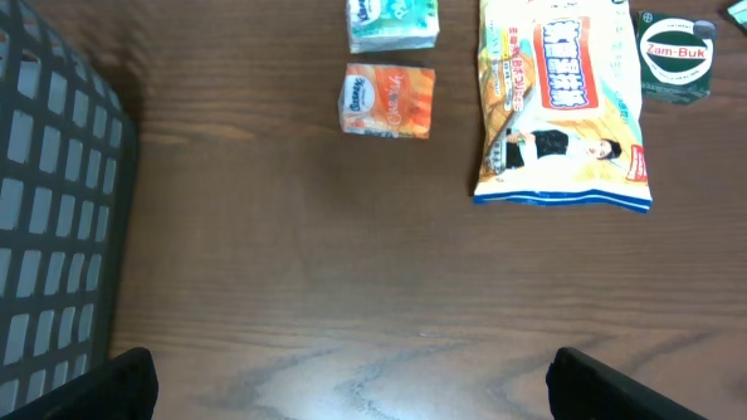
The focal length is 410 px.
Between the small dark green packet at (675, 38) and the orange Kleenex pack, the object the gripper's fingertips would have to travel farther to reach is the small dark green packet.
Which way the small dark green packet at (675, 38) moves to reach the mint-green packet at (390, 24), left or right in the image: left.
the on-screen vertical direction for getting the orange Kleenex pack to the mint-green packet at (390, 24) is up
